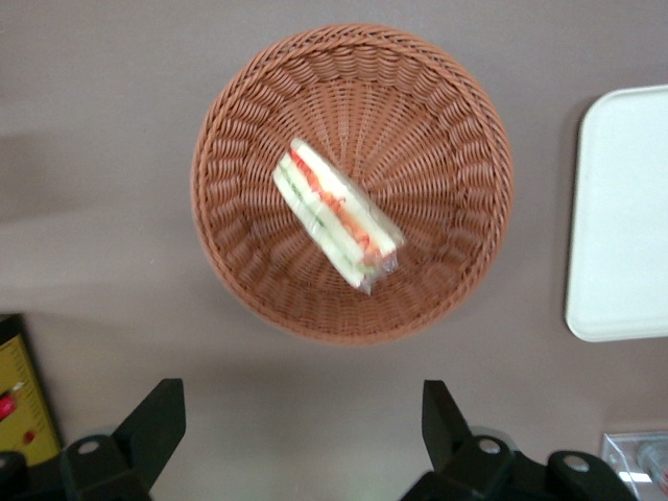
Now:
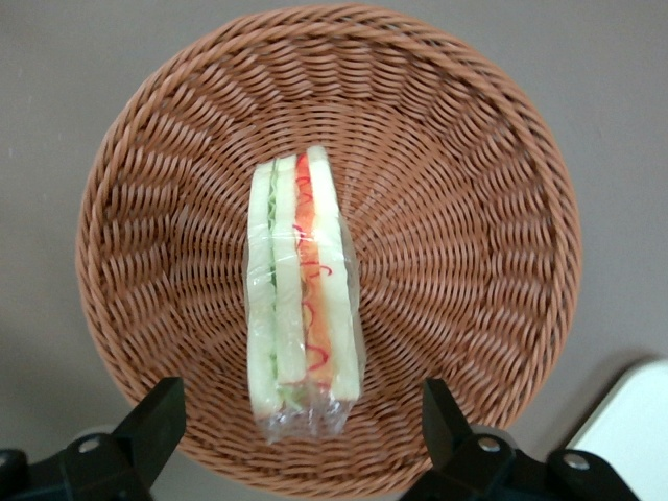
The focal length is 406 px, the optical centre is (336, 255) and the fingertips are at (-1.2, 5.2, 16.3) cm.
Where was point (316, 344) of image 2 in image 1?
[360, 237]
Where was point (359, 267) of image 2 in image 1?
[365, 186]
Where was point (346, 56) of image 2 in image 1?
[314, 61]
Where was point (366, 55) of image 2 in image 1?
[327, 56]
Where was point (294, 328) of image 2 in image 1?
[345, 237]
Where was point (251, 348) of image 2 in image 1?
[332, 260]
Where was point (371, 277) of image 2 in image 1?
[378, 186]
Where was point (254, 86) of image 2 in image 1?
[264, 100]
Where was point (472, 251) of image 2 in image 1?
[441, 152]
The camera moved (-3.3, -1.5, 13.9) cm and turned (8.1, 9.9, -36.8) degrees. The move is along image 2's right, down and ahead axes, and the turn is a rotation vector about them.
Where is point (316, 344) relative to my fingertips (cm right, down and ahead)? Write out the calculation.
Same point in image 1: (360, 237)
Lens distortion: small
With the camera's turn undone = (360, 237) rotated by (-8.1, -9.9, 36.8) degrees = (282, 287)
Parallax in y = 287 − 344 = -57 px
Pixels from centre = 287 − 255 = 32 px
Depth = (focal length × move down − pixels from centre × move ahead) / parallax = (406 × (-1.5) − 32 × 13.9) / (-57) = (-609 − 444.8) / (-57) = -1053.8 / (-57) = 18.5 cm
Right of the camera = (x − centre x) × depth / focal length = (316 − 336) × 18.5 / 406 = -0.9 cm
Down from the camera = (y − centre y) × depth / focal length = (344 − 255) × 18.5 / 406 = 4.1 cm
From the fingertips = (right, down, depth) − fingertips = (-0.9, 4.1, 18.5) − (-1.2, 5.2, 16.3) = (0.3, -1.1, 2.2) cm
Between the fingers? no
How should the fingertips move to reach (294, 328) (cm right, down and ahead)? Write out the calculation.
Same point in image 1: (345, 237)
Lens distortion: small
With the camera's turn undone = (345, 237) rotated by (-8.1, -9.9, 36.8) degrees = (270, 278)
Parallax in y = 278 − 328 = -50 px
Pixels from centre = 278 − 255 = 23 px
Depth = (focal length × move down − pixels from centre × move ahead) / parallax = (406 × (-1.5) − 23 × 13.9) / (-50) = (-609 − 319.7) / (-50) = -928.7 / (-50) = 18.6 cm
Right of the camera = (x − centre x) × depth / focal length = (294 − 336) × 18.6 / 406 = -1.9 cm
Down from the camera = (y − centre y) × depth / focal length = (328 − 255) × 18.6 / 406 = 3.3 cm
From the fingertips = (right, down, depth) − fingertips = (-1.9, 3.3, 18.6) − (-1.2, 5.2, 16.3) = (-0.7, -1.9, 2.3) cm
Between the fingers? no
